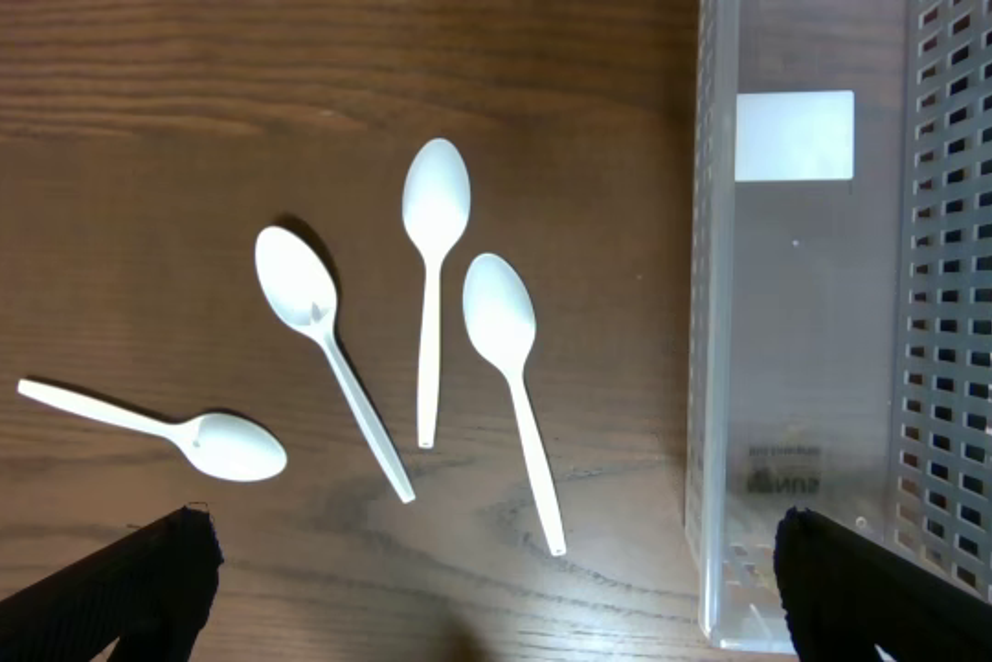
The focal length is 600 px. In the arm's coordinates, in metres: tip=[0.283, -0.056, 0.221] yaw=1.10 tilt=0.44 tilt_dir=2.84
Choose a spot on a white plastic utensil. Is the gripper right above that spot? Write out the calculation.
White plastic utensil: at (230, 447)
Going straight down, the gripper lands at: (520, 386)
Error right in the picture: about -0.166 m
Error up in the picture: about -0.038 m
Picture right, in the arm's axes = (cos(yaw), sin(yaw)) = (cos(1.10), sin(1.10)) = (0.454, 0.891)
Picture up, in the arm's axes = (-sin(yaw), cos(yaw)) = (-0.891, 0.454)
Move = error right * picture right + error up * picture up = -0.166 * (0.454, 0.891) + (-0.038) * (-0.891, 0.454) = (-0.042, -0.165) m
Goal = tip + move = (0.283, -0.056) + (-0.042, -0.165) = (0.241, -0.221) m
Distance to move = sqrt((-0.042)^2 + (-0.165)^2) = 0.170 m
Lined up (within 0.02 m)? 0.170 >= 0.02, so no
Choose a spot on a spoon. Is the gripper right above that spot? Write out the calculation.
Spoon: at (298, 287)
Going straight down, the gripper lands at: (520, 386)
Error right in the picture: about -0.121 m
Error up in the picture: about 0.053 m
Picture right, in the arm's axes = (cos(yaw), sin(yaw)) = (cos(1.10), sin(1.10)) = (0.454, 0.891)
Picture up, in the arm's axes = (-sin(yaw), cos(yaw)) = (-0.891, 0.454)
Move = error right * picture right + error up * picture up = -0.121 * (0.454, 0.891) + 0.053 * (-0.891, 0.454) = (-0.102, -0.084) m
Goal = tip + move = (0.283, -0.056) + (-0.102, -0.084) = (0.181, -0.140) m
Distance to move = sqrt((-0.102)^2 + (-0.084)^2) = 0.132 m
Lined up (within 0.02 m)? 0.132 >= 0.02, so no
